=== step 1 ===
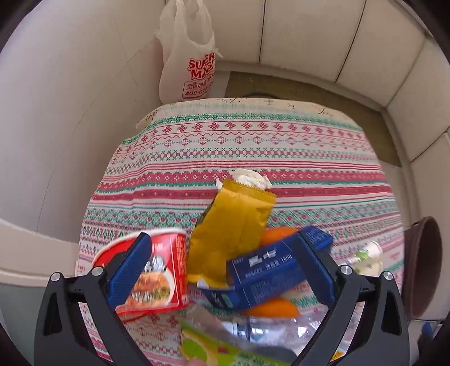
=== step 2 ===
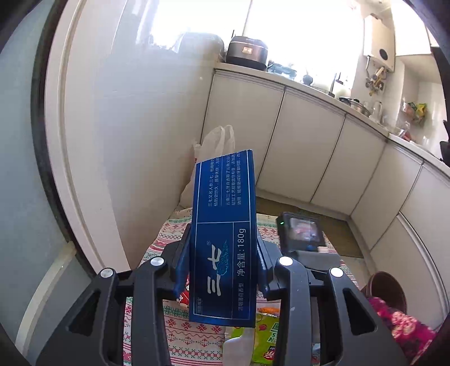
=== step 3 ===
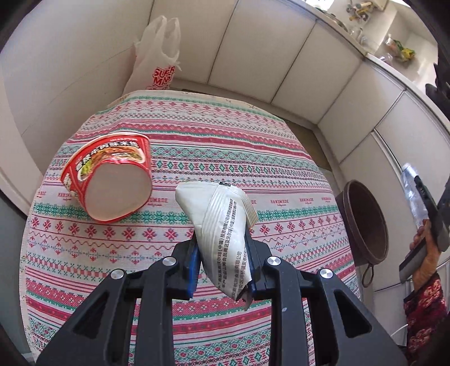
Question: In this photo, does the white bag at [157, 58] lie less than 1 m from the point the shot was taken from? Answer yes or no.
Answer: yes

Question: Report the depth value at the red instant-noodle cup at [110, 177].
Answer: 0.153 m

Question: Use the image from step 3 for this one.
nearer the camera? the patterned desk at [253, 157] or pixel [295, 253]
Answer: pixel [295, 253]

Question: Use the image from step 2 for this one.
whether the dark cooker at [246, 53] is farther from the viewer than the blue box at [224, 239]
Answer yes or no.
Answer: yes

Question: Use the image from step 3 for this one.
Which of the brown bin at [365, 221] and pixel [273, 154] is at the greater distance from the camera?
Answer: the brown bin at [365, 221]

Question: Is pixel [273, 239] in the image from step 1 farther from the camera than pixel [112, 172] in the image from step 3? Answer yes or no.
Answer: yes

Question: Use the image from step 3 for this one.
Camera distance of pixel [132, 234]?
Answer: 0.199 m

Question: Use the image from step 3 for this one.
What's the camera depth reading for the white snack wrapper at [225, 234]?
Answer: 0.092 m

